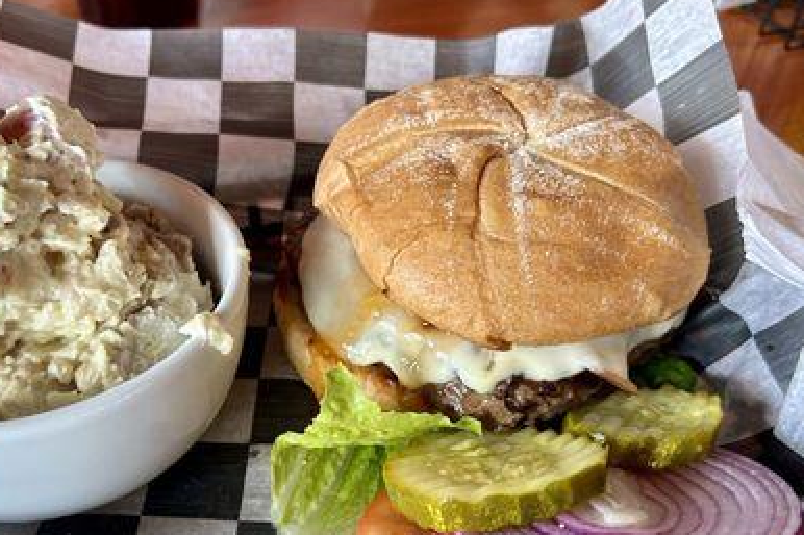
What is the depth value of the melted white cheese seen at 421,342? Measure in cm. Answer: 37.4
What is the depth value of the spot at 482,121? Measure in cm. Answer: 39.3
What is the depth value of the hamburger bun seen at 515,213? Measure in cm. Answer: 36.3
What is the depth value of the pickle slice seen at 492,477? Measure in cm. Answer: 34.0
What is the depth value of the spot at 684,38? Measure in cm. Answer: 41.9
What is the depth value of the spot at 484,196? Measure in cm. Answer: 36.9
